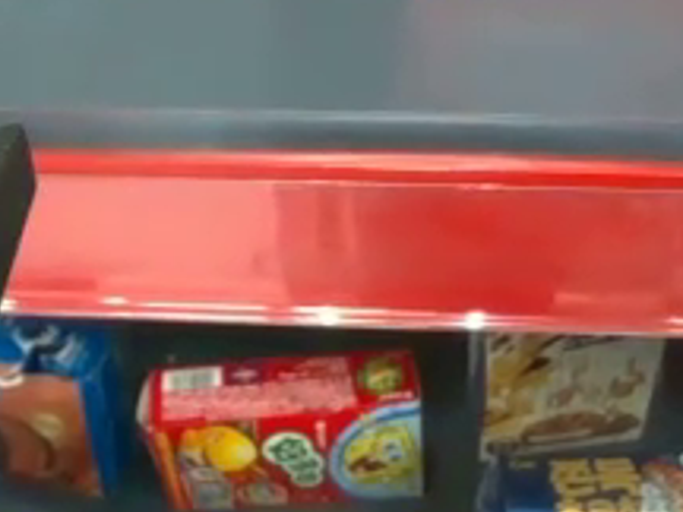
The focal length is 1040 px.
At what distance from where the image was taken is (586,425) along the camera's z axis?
598 mm

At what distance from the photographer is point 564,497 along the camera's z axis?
43.9 centimetres

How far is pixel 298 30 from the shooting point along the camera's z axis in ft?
0.82

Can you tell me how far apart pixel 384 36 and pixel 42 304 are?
103mm

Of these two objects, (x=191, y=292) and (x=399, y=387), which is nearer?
(x=191, y=292)

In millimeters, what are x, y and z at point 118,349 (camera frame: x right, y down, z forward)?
(-127, 53, 590)

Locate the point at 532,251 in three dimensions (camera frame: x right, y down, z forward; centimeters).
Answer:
(4.2, -0.1, 22.7)

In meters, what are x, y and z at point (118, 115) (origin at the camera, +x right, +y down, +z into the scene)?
(-0.051, -0.032, 0.235)

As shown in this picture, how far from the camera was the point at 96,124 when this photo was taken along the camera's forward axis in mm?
235

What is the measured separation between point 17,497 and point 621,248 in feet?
1.54

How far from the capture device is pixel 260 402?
555 millimetres

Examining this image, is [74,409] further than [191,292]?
Yes

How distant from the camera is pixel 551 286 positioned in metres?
0.23

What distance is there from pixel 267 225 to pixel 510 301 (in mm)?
57

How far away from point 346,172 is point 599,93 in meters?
0.06

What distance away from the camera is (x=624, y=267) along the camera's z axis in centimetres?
22.7

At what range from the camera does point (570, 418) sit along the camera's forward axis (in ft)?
1.95

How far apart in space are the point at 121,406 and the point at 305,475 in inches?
4.45

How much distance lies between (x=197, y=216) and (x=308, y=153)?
0.03 m

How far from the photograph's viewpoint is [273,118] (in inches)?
9.10
